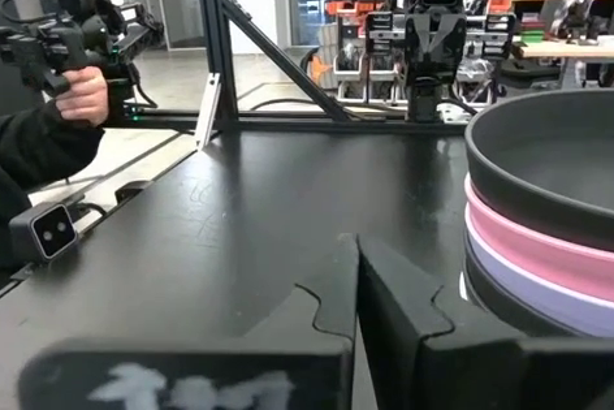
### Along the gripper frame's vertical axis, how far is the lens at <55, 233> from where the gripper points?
down: 0.142 meters

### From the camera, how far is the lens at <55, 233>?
~0.414 meters

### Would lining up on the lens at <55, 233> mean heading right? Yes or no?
no

